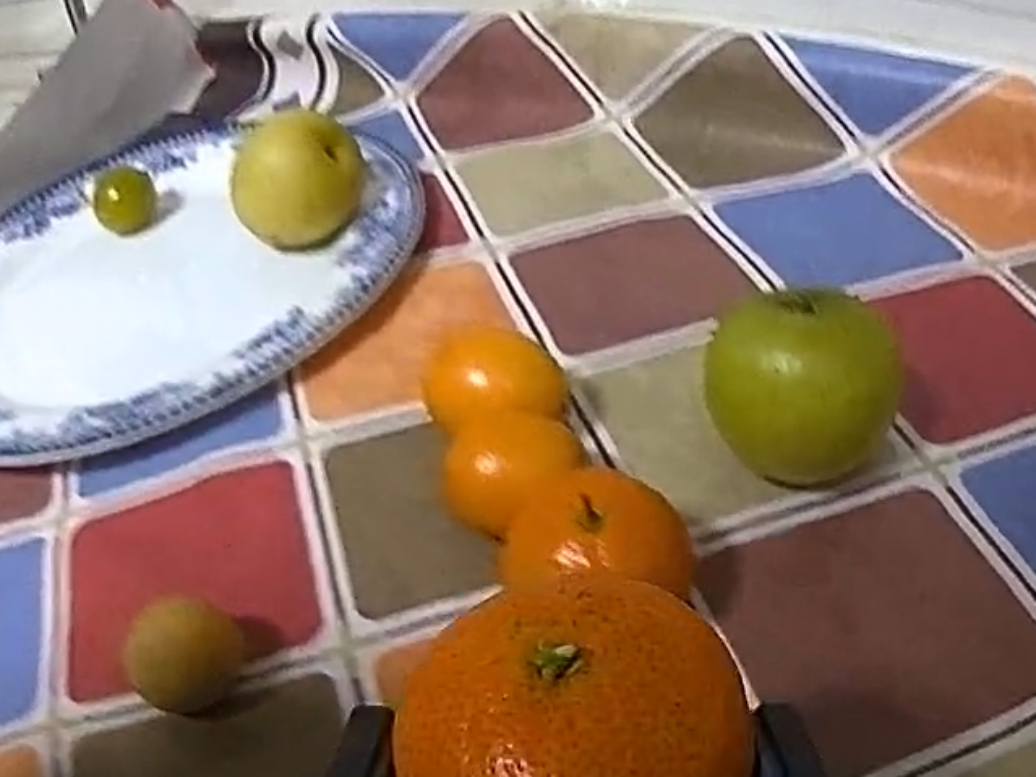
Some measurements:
> From this view, does the green apple located at (796, 365) appear wider than 4 inches?
no
> Imagine someone sliding the small orange fruit located at (490, 467) over to the green apple located at (796, 365). Right or left, in the image?
right
